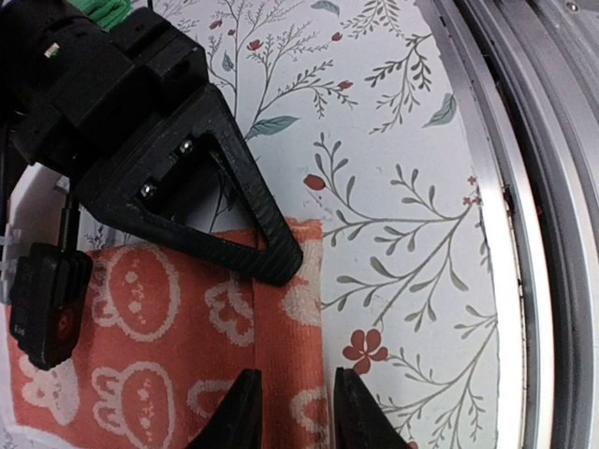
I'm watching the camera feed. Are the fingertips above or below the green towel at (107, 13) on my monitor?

The fingertips appear below the green towel at (107, 13) in the photo.

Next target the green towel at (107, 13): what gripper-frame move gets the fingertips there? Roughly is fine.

The move is 22 centimetres left, 19 centimetres up and 28 centimetres forward.

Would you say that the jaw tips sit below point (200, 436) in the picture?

No.

